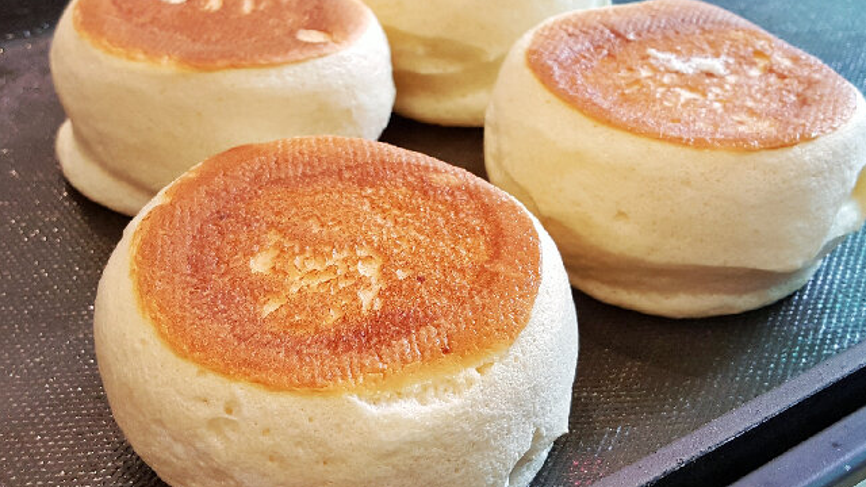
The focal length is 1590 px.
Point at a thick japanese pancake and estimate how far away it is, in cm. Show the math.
Location: (338, 344)
Edge pixels: (99, 299), (570, 384)
Size in the image = √((570 - 99)² + (384 - 299)²) = 479 px
True size ≈ 9.9 cm
Depth = focal length × true size / size in the image = 1590 × 9.9 / 479 = 32.9 cm
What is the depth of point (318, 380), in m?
0.31
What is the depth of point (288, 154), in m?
0.37
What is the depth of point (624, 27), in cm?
42.8
